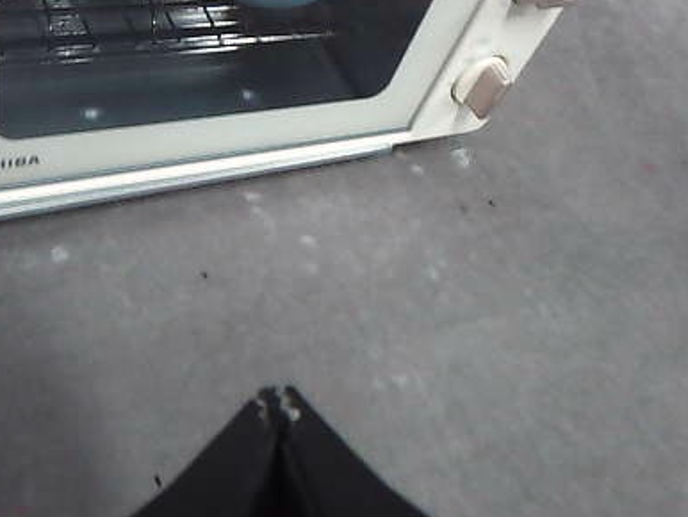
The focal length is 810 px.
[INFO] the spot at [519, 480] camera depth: 44.0 centimetres.
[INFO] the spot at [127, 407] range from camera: 38.7 centimetres.
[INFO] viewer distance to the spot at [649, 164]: 63.9 centimetres.
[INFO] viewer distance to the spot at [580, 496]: 44.6 centimetres.
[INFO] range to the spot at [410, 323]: 47.5 centimetres.
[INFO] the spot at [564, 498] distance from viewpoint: 44.2 centimetres.
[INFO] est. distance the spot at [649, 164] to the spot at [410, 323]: 27.5 centimetres.
